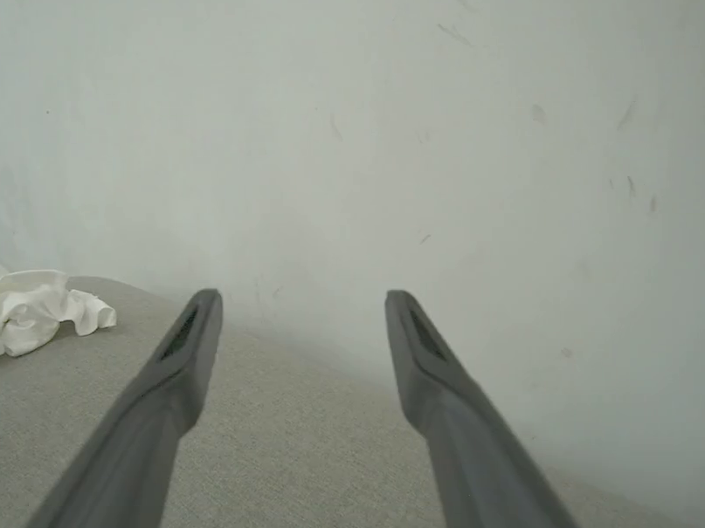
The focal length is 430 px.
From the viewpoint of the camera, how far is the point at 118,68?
23.63 inches

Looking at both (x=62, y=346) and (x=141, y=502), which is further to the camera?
(x=62, y=346)

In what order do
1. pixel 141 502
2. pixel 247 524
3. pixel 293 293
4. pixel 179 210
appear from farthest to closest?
1. pixel 179 210
2. pixel 293 293
3. pixel 247 524
4. pixel 141 502

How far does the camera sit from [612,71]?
12.91 inches

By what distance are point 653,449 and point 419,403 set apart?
1.418ft

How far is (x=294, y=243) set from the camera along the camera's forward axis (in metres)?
0.543

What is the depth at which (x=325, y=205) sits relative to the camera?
0.500 meters

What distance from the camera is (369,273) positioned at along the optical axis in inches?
19.70

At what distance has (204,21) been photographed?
19.48 inches

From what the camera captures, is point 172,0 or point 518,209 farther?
point 172,0

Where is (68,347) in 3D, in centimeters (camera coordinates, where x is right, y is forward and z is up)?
(-28.5, 40.5, -8.5)

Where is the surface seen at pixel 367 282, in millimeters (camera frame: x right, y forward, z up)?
(16, 507, -22)

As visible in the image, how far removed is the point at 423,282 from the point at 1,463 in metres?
0.391

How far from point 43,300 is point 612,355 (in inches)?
21.54

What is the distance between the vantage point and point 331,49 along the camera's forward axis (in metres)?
0.429

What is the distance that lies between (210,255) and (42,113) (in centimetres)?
47.6

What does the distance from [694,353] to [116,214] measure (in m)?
0.801

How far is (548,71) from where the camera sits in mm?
348

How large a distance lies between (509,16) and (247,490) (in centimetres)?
40.3

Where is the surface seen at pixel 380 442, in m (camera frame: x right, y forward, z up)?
(0.021, 0.346, -0.140)

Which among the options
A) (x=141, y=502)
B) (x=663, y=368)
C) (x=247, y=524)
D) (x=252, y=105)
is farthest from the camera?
(x=252, y=105)

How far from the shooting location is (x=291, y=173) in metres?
0.508

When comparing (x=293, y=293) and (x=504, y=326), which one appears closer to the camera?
(x=504, y=326)
